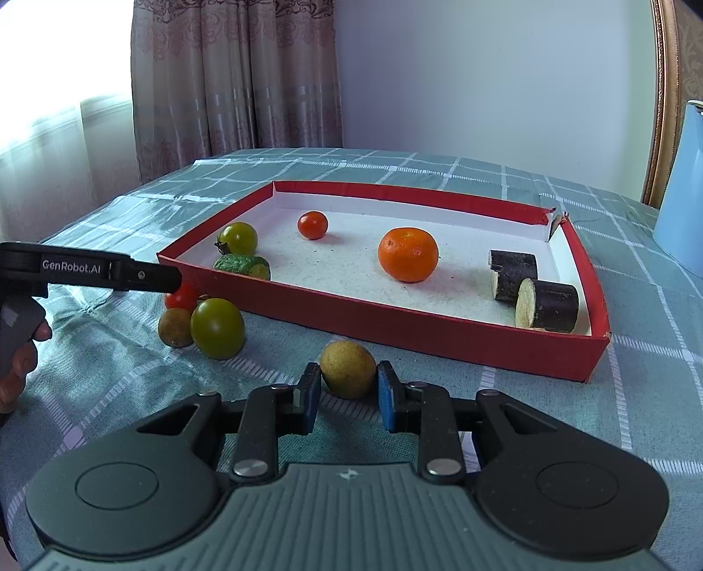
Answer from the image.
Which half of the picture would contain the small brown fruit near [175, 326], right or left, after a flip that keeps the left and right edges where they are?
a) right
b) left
b

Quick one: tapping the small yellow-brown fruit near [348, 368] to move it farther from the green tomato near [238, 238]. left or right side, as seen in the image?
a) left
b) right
a

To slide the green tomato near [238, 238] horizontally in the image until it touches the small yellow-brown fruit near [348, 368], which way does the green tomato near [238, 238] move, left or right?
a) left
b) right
b

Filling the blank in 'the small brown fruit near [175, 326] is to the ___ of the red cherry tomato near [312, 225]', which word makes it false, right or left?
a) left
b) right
b

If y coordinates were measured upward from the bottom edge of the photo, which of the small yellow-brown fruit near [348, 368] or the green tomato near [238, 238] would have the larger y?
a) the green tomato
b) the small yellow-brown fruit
a

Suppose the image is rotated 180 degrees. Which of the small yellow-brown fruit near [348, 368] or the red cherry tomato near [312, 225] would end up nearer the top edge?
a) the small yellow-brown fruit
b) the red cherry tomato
a

